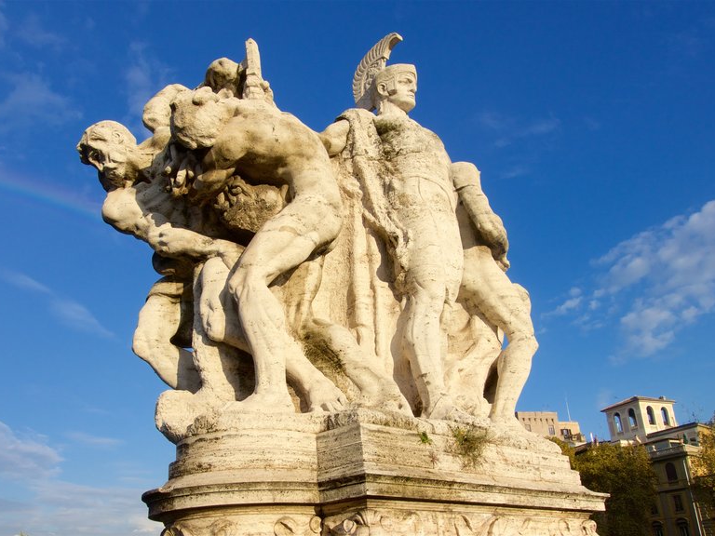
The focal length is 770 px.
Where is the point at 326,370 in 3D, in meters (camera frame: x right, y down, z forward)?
(-0.25, 0.81, 6.10)

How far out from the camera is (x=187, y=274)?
6624 millimetres

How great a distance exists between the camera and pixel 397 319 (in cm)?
670

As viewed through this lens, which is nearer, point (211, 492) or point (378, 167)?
point (211, 492)

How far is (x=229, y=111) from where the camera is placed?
610 cm

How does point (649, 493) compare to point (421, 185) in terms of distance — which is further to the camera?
point (649, 493)

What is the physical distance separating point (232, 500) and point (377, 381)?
1.78 m

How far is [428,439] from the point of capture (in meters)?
5.36

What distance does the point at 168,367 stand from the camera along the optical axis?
6318mm

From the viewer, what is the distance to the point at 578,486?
6427 millimetres

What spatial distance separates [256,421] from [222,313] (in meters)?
1.11

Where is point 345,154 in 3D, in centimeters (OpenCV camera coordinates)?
(-11, -104, 713)

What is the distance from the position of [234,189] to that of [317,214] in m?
0.73

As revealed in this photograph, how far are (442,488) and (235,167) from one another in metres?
2.93

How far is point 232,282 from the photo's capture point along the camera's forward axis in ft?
19.0

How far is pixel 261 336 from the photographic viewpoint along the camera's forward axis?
552 cm

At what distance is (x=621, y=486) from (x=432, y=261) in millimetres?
30052

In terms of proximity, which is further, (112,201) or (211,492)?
(112,201)

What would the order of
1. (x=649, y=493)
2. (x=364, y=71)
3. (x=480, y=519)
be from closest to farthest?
(x=480, y=519) → (x=364, y=71) → (x=649, y=493)

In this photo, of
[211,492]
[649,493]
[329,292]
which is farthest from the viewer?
[649,493]

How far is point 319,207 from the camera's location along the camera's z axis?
6203 mm

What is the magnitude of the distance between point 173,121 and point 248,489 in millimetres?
2878

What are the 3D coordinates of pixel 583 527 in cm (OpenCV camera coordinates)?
(182, 209, 633)
